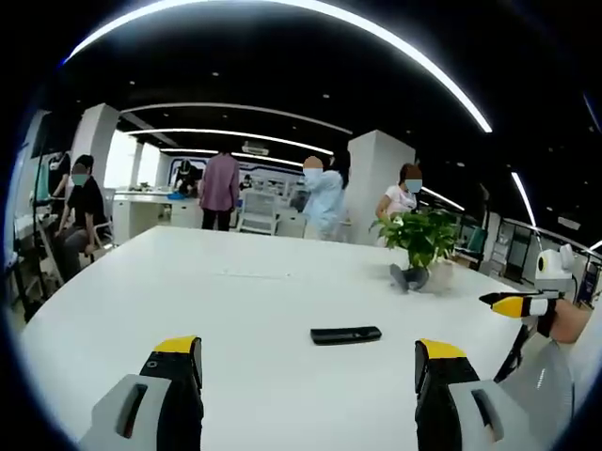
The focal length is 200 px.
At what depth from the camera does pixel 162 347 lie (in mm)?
71

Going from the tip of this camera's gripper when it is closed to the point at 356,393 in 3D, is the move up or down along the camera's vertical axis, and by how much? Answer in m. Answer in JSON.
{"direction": "down", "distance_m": 0.178}

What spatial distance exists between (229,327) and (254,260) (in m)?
0.39

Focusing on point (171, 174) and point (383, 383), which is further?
point (171, 174)

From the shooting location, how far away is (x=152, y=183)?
3355mm

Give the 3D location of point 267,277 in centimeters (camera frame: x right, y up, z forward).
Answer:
(-13.1, -11.5, 58.9)

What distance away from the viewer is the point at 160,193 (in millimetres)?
2457

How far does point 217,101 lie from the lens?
7.185 ft

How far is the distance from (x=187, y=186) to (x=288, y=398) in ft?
9.57

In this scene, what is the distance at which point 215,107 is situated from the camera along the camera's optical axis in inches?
93.62

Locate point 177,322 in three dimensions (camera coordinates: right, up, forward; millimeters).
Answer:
(-252, -156, 290)

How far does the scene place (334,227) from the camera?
195.1cm

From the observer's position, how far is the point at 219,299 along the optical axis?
411 millimetres

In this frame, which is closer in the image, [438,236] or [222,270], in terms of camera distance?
[222,270]

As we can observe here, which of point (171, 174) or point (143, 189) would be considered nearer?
point (143, 189)

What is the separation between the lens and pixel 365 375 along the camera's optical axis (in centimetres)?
26.5

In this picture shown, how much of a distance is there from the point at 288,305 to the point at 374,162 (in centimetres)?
270.2

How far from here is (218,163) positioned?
1.85 meters

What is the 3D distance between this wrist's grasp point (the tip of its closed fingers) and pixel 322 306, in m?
0.37

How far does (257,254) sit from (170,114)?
141.11 inches

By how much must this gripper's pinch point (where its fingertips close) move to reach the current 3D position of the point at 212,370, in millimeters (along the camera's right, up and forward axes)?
(-141, -140, 93)

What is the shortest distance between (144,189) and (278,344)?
4455mm

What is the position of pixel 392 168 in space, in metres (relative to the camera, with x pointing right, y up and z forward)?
(1.237, 1.076, 2.693)

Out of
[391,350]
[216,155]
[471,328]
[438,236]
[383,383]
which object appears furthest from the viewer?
[216,155]

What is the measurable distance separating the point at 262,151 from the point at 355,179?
264.1cm

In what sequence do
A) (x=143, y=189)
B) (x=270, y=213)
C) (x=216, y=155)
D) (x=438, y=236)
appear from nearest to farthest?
(x=438, y=236) < (x=216, y=155) < (x=270, y=213) < (x=143, y=189)

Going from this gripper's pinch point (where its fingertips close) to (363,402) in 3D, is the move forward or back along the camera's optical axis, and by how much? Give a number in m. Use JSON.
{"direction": "forward", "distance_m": 0.082}
